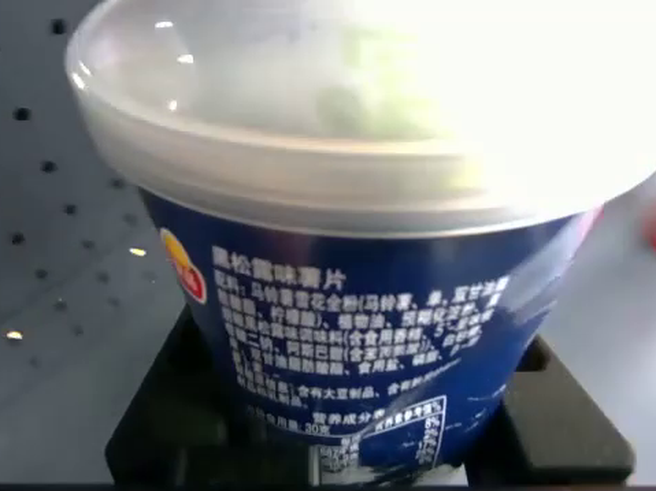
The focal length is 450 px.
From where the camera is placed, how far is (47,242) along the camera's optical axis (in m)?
0.212

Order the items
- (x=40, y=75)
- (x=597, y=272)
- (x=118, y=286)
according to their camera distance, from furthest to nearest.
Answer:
(x=597, y=272) → (x=118, y=286) → (x=40, y=75)

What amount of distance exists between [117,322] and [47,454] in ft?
0.255

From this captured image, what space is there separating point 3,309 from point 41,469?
82 mm

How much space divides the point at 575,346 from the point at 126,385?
26.3 cm

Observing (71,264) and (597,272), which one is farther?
(597,272)

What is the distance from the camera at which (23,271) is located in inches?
8.25

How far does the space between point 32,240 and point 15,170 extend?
0.037 m

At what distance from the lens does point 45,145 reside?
19.1 cm

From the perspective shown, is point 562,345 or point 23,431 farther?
point 562,345

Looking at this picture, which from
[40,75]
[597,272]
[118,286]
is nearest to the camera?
[40,75]

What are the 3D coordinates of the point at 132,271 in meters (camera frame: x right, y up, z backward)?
(-0.118, -0.016, -0.264)

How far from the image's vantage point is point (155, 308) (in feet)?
0.912

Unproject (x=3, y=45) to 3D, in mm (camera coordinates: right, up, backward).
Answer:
(-119, 74, -161)

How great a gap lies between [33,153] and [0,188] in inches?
0.77

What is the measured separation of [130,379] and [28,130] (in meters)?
0.142

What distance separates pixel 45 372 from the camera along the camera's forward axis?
0.786 feet

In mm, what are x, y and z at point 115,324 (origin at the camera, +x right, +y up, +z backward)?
(-130, -49, -267)

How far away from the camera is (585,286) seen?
30.6 cm

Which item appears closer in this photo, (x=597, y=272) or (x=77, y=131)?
(x=77, y=131)

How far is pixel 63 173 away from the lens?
203mm

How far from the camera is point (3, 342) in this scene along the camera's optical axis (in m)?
0.216

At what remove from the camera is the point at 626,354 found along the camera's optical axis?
27.2cm
